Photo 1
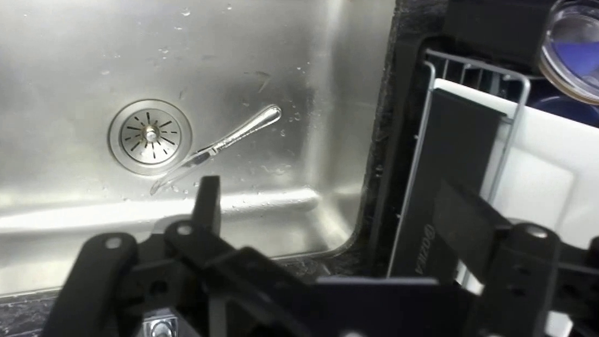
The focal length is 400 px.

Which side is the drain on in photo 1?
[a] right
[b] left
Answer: b
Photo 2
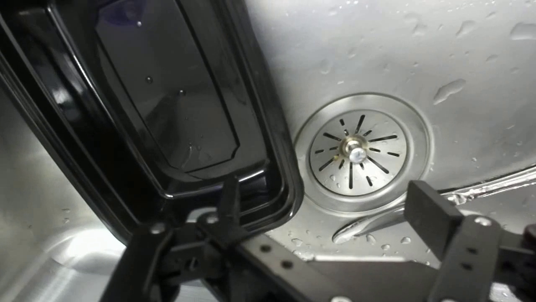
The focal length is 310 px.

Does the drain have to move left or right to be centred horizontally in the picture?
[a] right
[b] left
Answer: b
